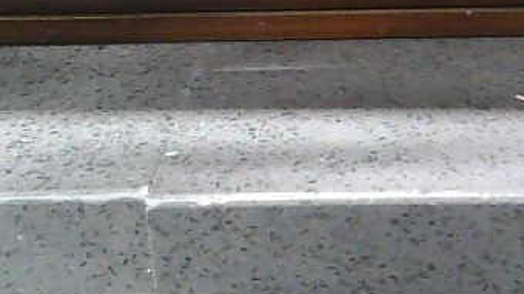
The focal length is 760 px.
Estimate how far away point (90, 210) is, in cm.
24.2
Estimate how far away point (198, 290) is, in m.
0.25
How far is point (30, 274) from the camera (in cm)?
25.1
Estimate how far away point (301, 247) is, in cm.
24.3
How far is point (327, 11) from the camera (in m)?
0.34
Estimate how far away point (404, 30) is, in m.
0.35
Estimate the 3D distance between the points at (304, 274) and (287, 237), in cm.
1.5
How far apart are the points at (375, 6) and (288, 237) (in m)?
0.13
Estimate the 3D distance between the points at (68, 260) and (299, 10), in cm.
14.8
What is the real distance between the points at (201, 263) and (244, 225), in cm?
2.1
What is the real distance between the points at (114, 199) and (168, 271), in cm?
3.0
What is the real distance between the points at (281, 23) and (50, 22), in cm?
10.5
